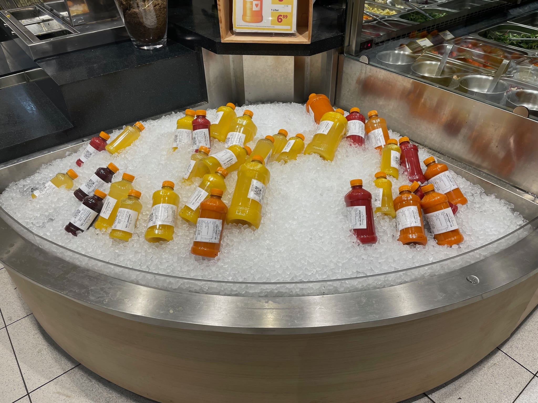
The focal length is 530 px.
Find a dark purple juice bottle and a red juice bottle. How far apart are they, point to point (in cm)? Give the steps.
Dark purple juice bottle: at (86, 213), depth ≈ 149.9 cm
Red juice bottle: at (360, 213), depth ≈ 144.1 cm
Gap in the image plane ≈ 76.8 cm
Depth gap = 149.9 - 144.1 = 5.8 cm
Distance = sqrt(gap in the image plane^2 + depth gap^2) = sqrt(76.8^2 + 5.8^2) = 77.0 cm
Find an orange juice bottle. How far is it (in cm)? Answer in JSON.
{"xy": [440, 217], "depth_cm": 145.5}
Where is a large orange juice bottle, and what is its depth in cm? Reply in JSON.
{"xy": [409, 217], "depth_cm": 143.2}
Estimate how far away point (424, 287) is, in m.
1.273
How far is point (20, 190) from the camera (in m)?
1.727
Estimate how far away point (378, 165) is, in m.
1.703
